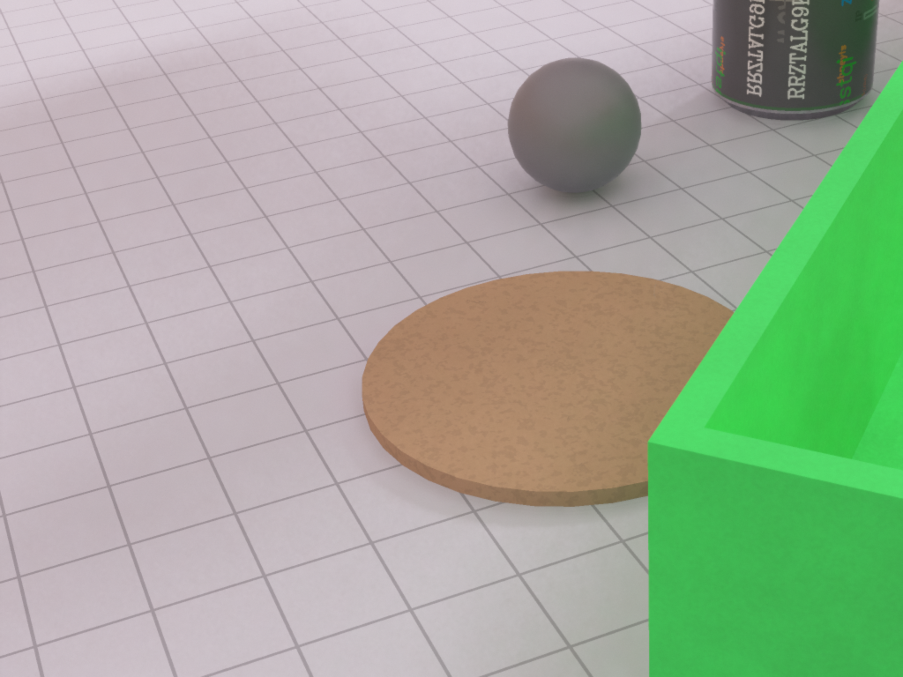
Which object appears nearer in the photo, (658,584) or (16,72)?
(658,584)

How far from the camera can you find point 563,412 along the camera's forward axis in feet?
1.116

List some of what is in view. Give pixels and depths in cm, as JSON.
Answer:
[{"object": "ball", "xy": [574, 124], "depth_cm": 42.2}]

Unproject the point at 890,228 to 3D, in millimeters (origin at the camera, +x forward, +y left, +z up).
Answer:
(309, -92, 23)

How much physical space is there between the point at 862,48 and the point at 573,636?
266 millimetres

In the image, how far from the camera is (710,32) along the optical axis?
0.560 metres

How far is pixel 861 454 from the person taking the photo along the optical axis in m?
0.320

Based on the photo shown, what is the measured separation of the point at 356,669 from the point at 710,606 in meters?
0.087

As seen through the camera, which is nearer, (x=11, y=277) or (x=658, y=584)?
(x=658, y=584)

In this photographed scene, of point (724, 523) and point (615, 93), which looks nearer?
point (724, 523)

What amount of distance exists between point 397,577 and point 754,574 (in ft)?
0.353

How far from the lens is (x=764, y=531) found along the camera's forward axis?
0.204 metres

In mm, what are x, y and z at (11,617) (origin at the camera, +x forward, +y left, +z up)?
(298, 89, -56)

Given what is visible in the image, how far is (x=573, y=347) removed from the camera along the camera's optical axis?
36.4cm

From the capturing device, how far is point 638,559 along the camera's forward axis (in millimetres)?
300

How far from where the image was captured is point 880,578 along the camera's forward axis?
0.652 ft

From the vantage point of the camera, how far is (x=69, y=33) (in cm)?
61.3

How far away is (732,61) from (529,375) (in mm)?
176
